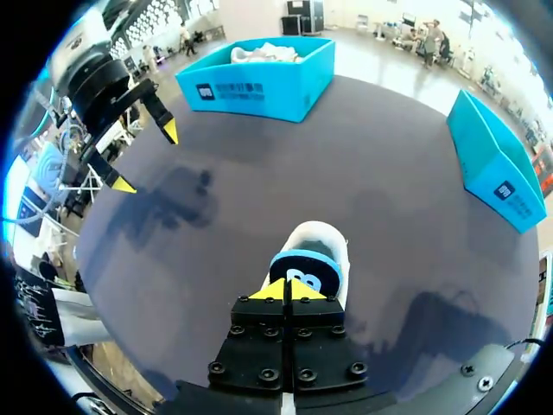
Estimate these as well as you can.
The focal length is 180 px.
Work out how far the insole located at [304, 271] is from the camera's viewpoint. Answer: 120 mm
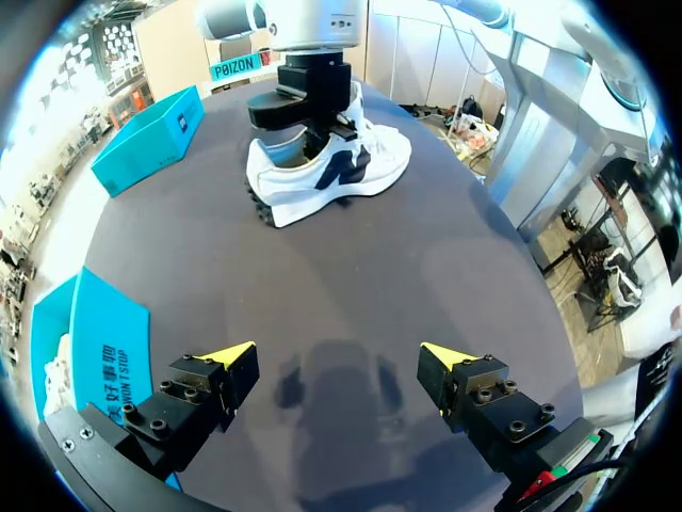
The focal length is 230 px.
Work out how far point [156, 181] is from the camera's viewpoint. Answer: 403 mm
